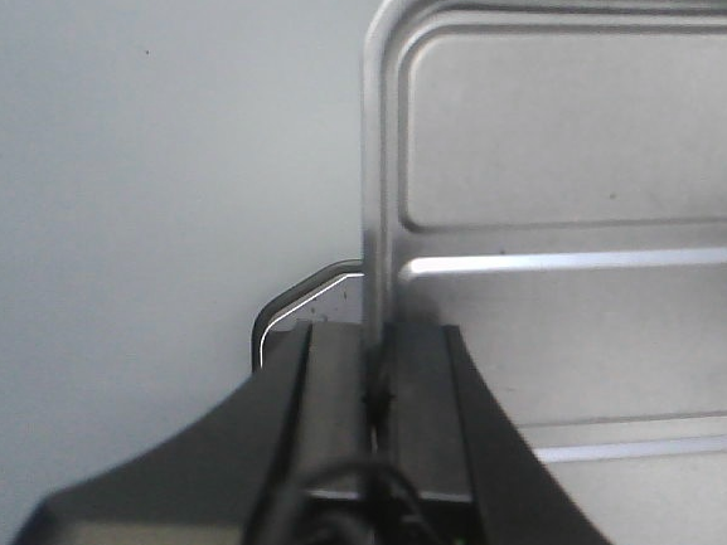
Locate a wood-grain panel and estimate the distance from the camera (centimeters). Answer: no wood-grain panel visible
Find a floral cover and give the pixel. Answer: floral cover not visible
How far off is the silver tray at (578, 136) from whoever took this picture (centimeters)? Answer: around 12.6 centimetres
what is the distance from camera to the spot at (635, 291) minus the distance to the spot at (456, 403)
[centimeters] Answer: around 4.0 centimetres
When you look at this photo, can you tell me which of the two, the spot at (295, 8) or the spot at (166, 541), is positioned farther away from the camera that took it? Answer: the spot at (295, 8)
